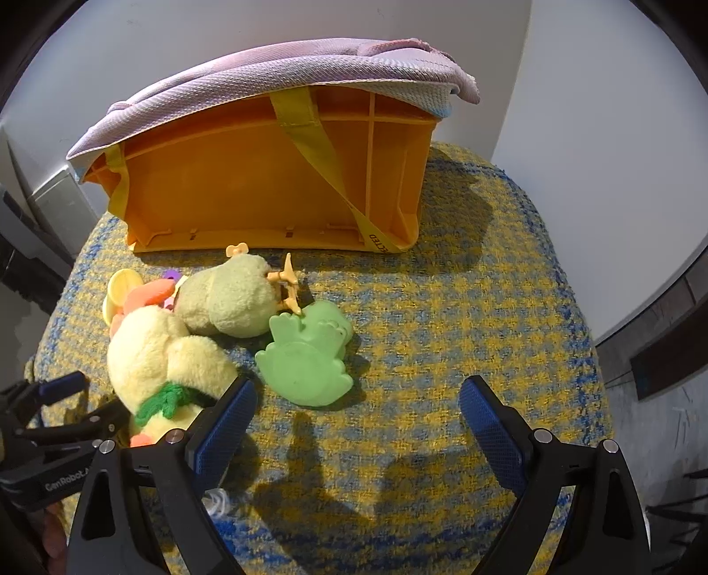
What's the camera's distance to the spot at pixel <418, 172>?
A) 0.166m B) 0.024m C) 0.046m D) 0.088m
A) 0.166m
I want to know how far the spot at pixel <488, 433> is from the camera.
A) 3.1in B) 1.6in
A) 3.1in
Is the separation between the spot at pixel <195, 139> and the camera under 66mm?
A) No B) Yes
A) No
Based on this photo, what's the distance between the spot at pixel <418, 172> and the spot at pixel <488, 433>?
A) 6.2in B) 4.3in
A) 6.2in
